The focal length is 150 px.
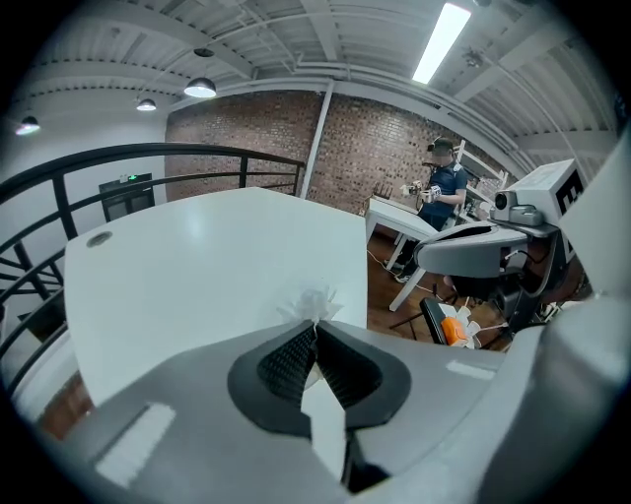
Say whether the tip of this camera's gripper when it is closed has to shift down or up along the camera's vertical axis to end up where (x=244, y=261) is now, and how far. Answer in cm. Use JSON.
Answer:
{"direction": "up", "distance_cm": 3.0}

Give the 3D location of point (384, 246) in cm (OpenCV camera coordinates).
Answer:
(123.7, -1.7, 249.6)

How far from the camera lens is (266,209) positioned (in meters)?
0.489

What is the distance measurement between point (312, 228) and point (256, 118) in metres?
3.586

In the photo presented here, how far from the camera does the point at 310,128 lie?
7.737ft

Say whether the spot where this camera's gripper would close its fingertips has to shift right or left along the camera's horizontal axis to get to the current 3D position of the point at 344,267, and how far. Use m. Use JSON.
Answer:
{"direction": "right", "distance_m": 0.055}

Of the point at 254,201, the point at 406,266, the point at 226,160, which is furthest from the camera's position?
the point at 226,160

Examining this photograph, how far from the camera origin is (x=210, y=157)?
3.120 meters

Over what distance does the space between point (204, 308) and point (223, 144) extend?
427.9 cm

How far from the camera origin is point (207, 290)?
17.1 centimetres

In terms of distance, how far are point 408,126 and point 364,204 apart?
164.3 cm

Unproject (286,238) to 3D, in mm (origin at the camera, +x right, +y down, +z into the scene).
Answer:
(-65, -21, 347)

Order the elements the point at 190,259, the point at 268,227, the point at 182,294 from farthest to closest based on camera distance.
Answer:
the point at 268,227, the point at 190,259, the point at 182,294

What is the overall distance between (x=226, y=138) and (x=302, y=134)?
1.954 meters

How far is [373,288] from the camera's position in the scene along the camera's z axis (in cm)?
146.1

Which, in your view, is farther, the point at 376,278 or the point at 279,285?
the point at 376,278

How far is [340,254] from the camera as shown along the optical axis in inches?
13.34

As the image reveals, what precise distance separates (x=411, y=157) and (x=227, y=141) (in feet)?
12.943

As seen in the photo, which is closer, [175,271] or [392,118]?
[175,271]

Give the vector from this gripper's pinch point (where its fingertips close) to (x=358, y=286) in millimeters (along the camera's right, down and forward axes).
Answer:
(71, 17, 145)

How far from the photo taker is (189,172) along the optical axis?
3455 mm

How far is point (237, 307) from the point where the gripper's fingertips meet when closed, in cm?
11.9

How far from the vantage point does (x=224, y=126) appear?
2669 millimetres

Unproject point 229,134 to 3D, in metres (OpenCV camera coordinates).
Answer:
(-1.991, -2.673, 2.733)

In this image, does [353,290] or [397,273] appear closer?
[353,290]

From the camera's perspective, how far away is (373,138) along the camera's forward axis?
215.2cm

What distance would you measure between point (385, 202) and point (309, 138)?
1.847m
